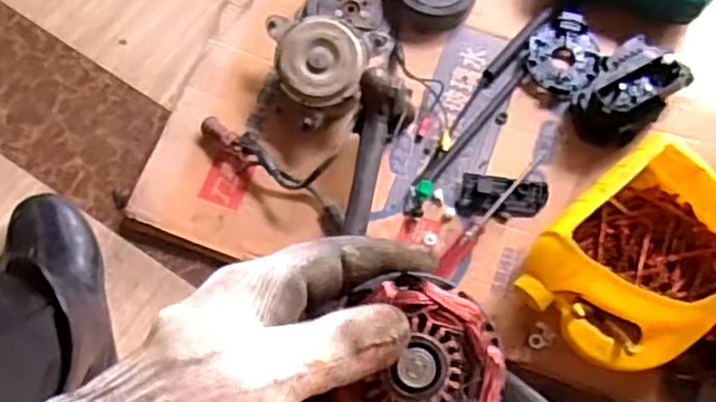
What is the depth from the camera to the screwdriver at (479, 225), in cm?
80.8
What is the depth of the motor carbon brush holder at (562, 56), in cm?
86.1
